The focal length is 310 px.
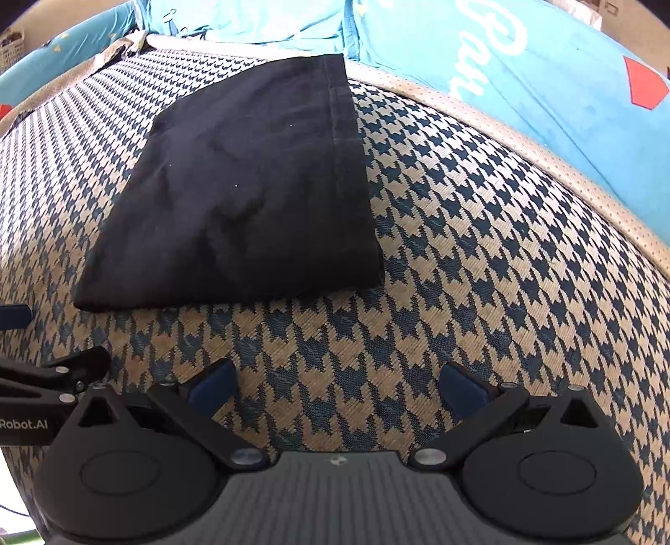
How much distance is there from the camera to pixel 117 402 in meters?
0.067

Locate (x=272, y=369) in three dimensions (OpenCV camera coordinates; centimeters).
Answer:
(-3.2, 3.9, 14.9)

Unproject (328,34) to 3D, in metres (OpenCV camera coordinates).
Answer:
(-0.011, -0.336, 0.307)

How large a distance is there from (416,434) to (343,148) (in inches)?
6.29

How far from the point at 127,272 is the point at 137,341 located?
0.042 meters

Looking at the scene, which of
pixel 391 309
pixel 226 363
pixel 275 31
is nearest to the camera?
pixel 226 363

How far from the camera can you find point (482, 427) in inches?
2.57

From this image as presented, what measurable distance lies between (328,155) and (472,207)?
0.106 m

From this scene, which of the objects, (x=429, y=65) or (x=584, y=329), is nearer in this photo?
(x=584, y=329)

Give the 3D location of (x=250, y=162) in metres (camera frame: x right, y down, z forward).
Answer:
(-0.054, -0.079, 0.176)

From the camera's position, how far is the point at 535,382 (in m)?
0.140

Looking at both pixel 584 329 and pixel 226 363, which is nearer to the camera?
pixel 226 363

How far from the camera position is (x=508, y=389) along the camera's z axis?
0.273ft

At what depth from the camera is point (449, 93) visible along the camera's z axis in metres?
0.278

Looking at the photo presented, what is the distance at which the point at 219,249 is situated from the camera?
0.156 metres

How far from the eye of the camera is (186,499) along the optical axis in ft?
0.135

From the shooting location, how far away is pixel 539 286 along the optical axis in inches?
6.60

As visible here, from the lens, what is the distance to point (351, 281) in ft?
0.504

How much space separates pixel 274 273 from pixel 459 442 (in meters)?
0.119

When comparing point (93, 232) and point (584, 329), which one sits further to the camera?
point (93, 232)

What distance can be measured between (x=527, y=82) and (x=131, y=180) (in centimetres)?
38.3

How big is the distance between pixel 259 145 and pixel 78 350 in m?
0.177

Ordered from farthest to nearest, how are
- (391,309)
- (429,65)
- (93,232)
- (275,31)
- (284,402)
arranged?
(275,31), (429,65), (93,232), (391,309), (284,402)
